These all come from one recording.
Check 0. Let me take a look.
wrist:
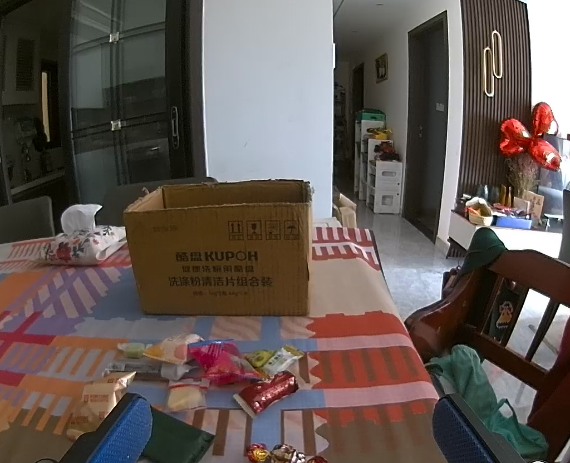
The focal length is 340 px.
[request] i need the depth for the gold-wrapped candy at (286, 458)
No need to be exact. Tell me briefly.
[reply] 0.2 metres.
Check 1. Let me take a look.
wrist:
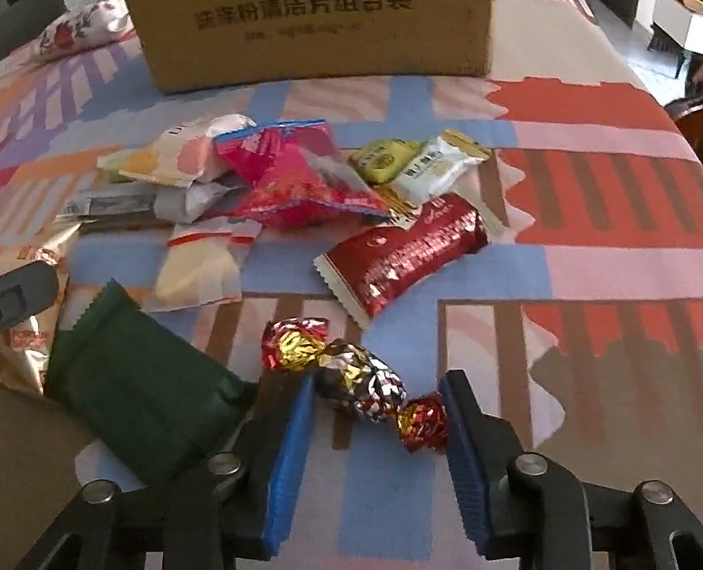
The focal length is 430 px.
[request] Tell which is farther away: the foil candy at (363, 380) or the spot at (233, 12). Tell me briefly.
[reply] I'd go with the spot at (233, 12).
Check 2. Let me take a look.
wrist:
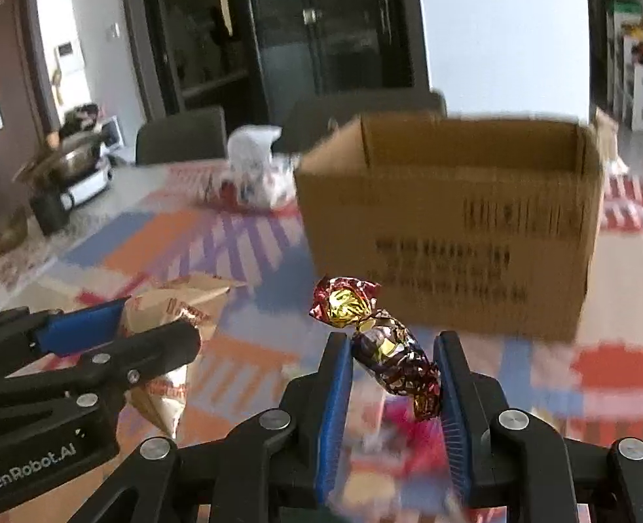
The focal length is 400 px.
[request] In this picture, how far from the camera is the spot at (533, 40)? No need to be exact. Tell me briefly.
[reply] About 1.1 metres.
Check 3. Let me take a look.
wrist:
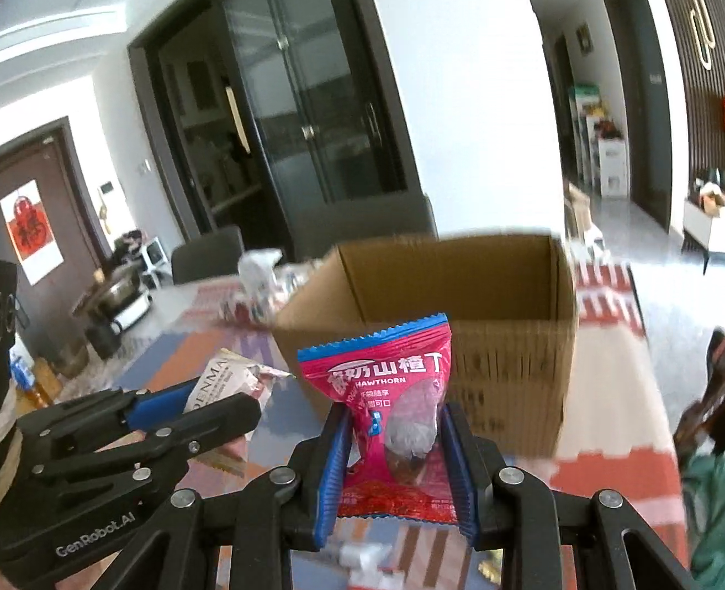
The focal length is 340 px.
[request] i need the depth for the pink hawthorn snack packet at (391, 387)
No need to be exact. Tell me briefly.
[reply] About 0.1 metres from the camera.
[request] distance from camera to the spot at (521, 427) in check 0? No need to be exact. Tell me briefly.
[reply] Looks like 0.4 metres.
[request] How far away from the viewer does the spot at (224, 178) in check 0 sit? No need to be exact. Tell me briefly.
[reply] The spot at (224, 178) in check 0 sits about 1.6 metres away.
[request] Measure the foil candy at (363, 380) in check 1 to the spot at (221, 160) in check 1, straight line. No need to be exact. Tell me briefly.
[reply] About 0.1 metres, straight-line.
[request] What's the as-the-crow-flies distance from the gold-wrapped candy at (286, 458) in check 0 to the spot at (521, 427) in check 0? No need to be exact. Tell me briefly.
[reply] Straight line: 0.4 metres.
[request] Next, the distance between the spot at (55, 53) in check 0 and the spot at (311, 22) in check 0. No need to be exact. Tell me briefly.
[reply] Somewhere around 3.2 metres.
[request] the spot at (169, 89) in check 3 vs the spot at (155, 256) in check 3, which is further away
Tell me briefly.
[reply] Looks like the spot at (155, 256) in check 3.
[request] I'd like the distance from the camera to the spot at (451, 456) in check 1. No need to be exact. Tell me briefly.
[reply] Roughly 0.1 metres from the viewpoint.
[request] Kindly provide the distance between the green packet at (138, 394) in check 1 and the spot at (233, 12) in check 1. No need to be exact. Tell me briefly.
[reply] Around 0.2 metres, point to point.
